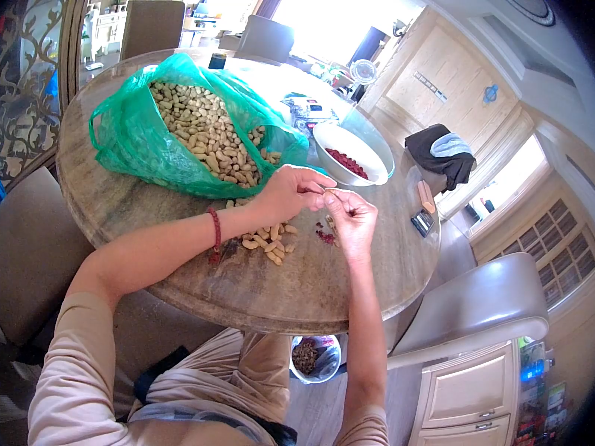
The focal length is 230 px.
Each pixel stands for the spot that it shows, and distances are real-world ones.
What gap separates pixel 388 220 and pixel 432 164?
883mm

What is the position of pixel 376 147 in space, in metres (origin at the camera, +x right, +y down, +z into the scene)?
(0.298, -0.281, 0.786)

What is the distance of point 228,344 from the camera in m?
0.46

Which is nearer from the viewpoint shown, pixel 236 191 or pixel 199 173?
pixel 199 173

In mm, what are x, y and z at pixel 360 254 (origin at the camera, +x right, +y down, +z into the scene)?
(94, 45, 325)

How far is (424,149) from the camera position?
124.2 cm

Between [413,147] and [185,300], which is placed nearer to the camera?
[185,300]

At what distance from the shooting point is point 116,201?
0.888 feet

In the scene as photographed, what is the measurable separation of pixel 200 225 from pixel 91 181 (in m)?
0.24

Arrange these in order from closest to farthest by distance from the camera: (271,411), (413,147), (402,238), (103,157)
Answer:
(103,157) < (271,411) < (402,238) < (413,147)

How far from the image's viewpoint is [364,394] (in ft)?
0.91

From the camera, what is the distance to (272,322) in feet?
1.02

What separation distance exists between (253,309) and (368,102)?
2555mm

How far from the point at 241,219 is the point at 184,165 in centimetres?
11.8

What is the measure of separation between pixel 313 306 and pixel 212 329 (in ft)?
1.10

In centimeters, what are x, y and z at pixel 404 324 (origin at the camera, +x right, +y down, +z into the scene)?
(43.5, 39.5, 77.5)

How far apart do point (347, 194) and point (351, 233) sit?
0.192 feet

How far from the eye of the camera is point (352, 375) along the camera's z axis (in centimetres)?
31.2

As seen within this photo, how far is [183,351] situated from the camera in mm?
449

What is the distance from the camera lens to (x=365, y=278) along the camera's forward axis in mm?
327

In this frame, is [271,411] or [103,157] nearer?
[103,157]

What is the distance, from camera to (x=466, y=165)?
39.21 inches

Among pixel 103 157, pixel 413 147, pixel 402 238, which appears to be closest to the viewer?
pixel 103 157
